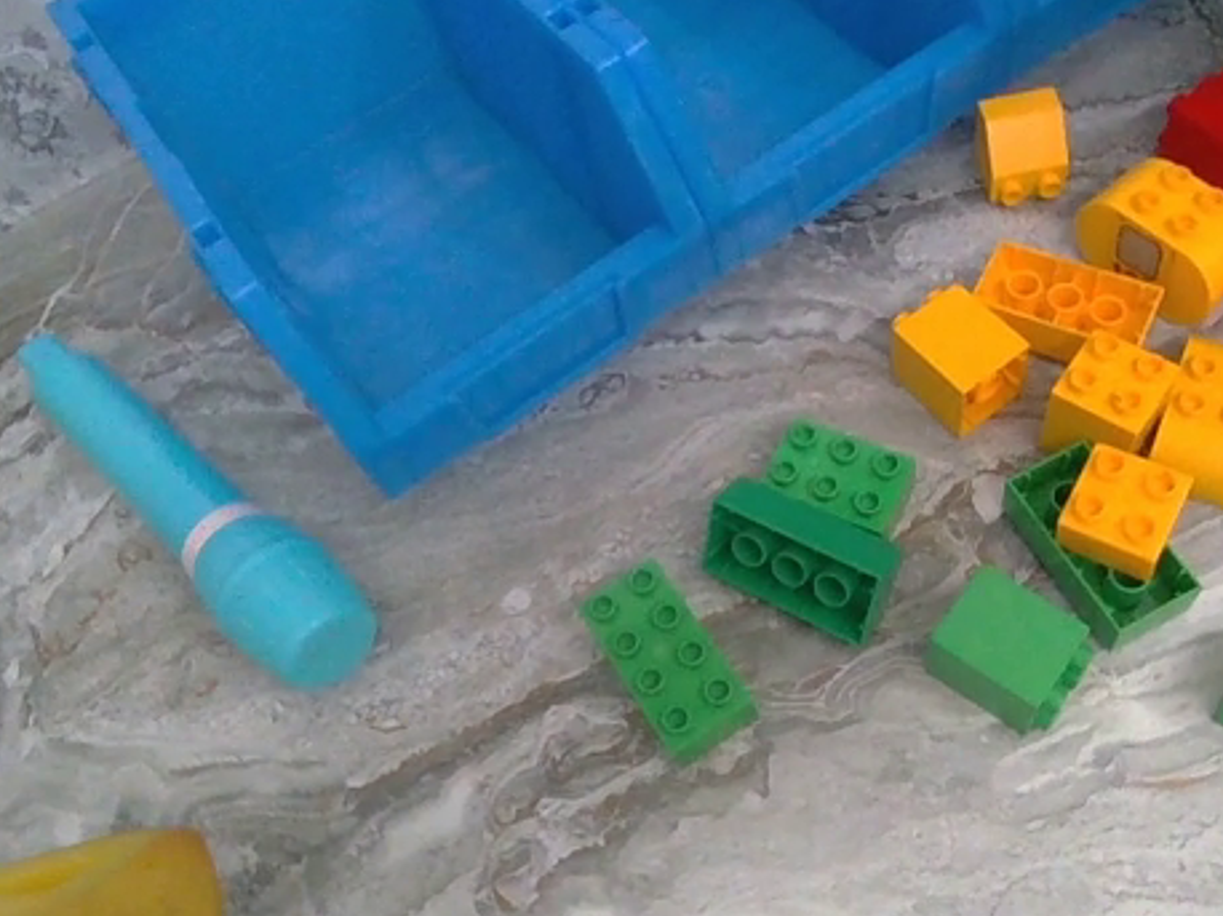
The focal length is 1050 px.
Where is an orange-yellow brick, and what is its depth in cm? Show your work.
Position in the image: (959, 356)
Edges: (911, 310), (1006, 405)
Size in the image = √((1006 − 911)² + (405 − 310)²) = 134 px
Physical size ≈ 5.0 cm
Distance from the camera = focal length × physical size ÷ size in the image = 1050 × 5.0 ÷ 134 = 39.2 cm
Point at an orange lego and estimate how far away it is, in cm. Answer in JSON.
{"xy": [1168, 228], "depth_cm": 37.8}
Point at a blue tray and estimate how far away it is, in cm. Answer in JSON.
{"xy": [468, 108], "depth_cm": 51.0}
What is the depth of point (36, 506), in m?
0.441
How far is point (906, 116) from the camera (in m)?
0.417
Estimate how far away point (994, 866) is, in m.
0.320
